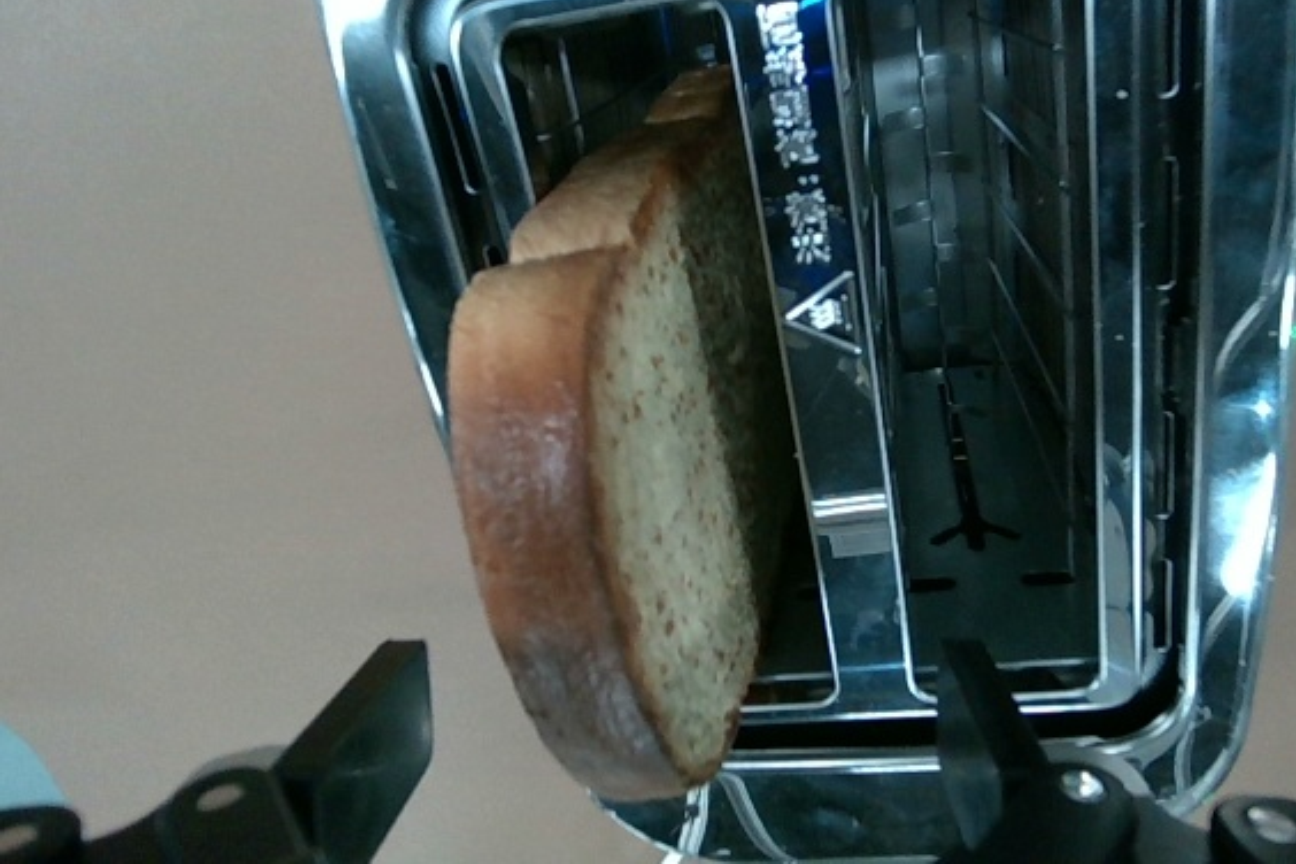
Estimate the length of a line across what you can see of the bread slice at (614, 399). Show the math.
True span ≈ 10.4 cm
Opposite edges: (580, 167), (674, 794)
Apparent span = sqrt((674 - 580)^2 + (794 - 167)^2) = 634 px
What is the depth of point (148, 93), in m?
0.339
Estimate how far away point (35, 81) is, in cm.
34.2
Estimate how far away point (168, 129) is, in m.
0.344
